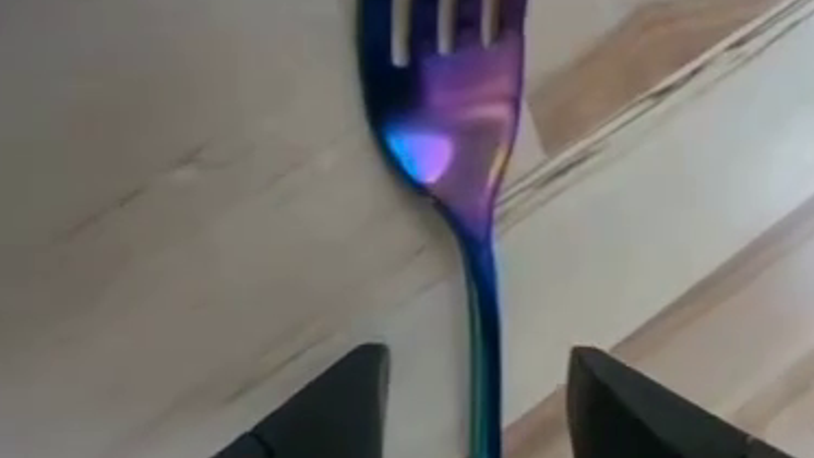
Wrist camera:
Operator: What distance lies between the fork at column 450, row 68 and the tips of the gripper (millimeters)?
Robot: 47 millimeters
